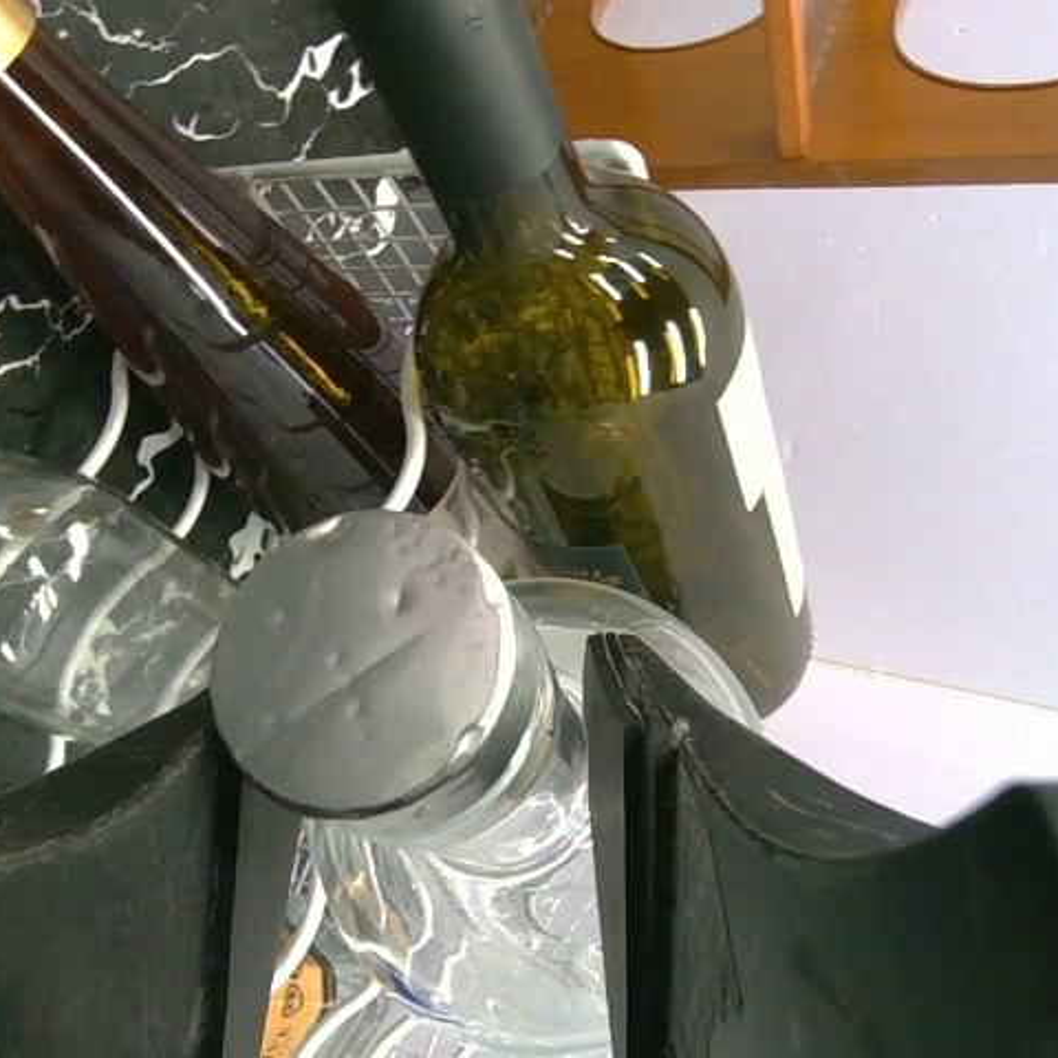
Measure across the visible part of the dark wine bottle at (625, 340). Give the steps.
Real size ≈ 7.0 cm
Endpoints: (424, 385), (744, 314)
Apparent size = √((744 − 424)² + (385 − 314)²) = 328 px
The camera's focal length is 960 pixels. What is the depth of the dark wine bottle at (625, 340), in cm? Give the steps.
Distance = focal length × real size ÷ apparent size = 960 × 7.0 ÷ 328 = 20.5 cm
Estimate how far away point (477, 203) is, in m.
0.169
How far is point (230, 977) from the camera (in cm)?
9.4
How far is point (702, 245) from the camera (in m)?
0.205
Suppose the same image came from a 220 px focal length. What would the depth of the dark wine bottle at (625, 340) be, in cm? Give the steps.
Distance = focal length × real size ÷ apparent size = 220 × 7.0 ÷ 328 = 4.7 cm
